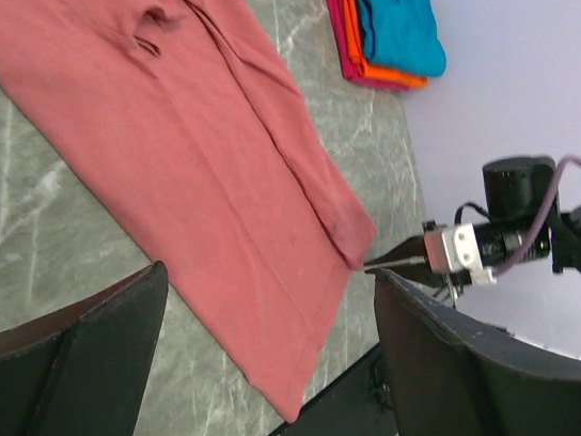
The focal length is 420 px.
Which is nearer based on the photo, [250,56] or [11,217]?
[11,217]

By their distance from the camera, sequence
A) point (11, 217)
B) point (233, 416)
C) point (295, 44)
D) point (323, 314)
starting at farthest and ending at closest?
point (295, 44) > point (323, 314) > point (233, 416) > point (11, 217)

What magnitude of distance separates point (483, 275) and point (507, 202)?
9.7cm

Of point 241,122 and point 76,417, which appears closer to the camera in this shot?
point 76,417

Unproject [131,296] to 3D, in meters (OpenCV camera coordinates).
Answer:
(-0.044, 0.022, 0.116)

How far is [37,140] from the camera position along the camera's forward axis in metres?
0.28

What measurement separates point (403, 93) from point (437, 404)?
2.814ft

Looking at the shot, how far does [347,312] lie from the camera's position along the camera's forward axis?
552mm

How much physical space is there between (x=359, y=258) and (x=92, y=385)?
1.654 ft

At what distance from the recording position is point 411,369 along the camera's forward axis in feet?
0.34

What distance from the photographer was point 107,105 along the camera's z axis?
12.77 inches

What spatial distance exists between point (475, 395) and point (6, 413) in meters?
0.08

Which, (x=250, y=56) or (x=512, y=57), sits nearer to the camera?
(x=250, y=56)

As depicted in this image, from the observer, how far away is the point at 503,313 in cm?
82.6

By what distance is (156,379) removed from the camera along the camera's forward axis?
1.057 feet

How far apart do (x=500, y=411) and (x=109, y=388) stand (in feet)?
0.29

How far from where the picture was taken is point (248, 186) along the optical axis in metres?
0.44

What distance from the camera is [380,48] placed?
635mm

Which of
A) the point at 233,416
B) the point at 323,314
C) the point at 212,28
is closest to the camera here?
the point at 233,416

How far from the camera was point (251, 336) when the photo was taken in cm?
40.9

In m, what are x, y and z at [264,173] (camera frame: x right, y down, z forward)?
(-0.029, -0.049, 0.465)

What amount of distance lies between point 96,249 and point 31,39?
0.15 metres

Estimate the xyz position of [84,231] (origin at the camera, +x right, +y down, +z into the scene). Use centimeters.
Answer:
(-14.9, 1.0, 29.9)
